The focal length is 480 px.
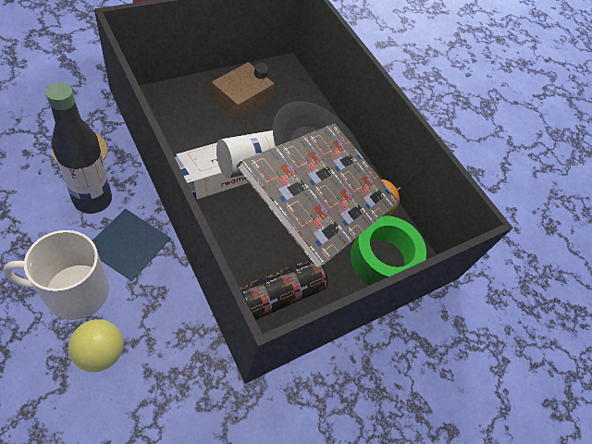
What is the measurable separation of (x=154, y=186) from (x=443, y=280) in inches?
19.63

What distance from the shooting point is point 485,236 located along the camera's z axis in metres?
0.666

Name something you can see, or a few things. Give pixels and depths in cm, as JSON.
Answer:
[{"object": "box", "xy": [241, 91], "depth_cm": 90.7}, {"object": "ball", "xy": [95, 345], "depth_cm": 60.2}, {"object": "bottle", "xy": [78, 153], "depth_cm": 65.1}]

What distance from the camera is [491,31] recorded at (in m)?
1.234

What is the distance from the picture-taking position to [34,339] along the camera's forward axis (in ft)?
2.148

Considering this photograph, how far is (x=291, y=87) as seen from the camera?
3.264 ft

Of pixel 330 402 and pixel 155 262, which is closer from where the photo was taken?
pixel 330 402

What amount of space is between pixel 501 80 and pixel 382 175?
462 millimetres

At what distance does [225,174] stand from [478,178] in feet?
1.684

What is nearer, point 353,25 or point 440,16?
point 353,25

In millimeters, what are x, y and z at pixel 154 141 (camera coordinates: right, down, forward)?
(-197, -112, 678)

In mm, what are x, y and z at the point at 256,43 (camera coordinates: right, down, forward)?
(-80, -361, 981)

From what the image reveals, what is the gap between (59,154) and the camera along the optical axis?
65.0cm

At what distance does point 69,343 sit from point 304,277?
0.323m

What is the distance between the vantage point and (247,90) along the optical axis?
35.85 inches

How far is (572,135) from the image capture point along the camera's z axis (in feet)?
3.526

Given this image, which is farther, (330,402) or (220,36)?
(220,36)

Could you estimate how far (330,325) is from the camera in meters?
0.625
